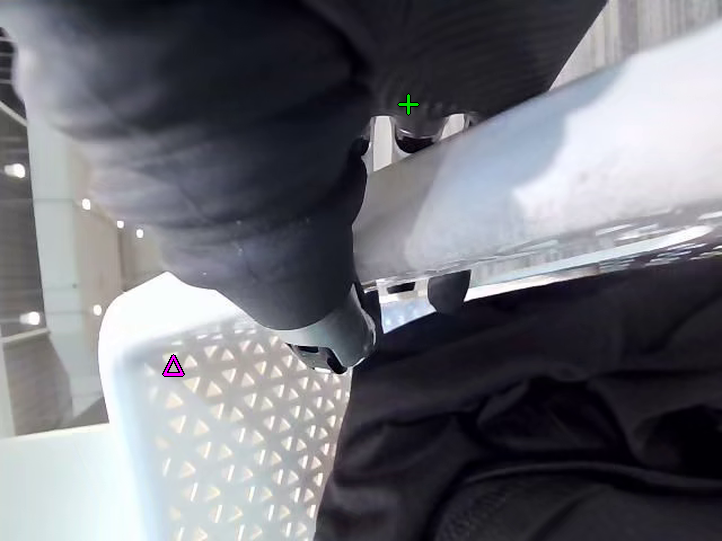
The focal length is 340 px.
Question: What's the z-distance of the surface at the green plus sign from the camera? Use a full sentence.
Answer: In camera coordinates, the surface at the green plus sign has a depth of 7.5 cm.

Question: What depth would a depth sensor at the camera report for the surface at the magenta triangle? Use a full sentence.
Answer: The camera sees the surface at the magenta triangle at a depth of 15.6 cm.

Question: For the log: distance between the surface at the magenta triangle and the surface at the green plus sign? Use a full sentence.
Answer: Taking depth into account, the surface at the magenta triangle and the surface at the green plus sign are 14.6 cm apart.

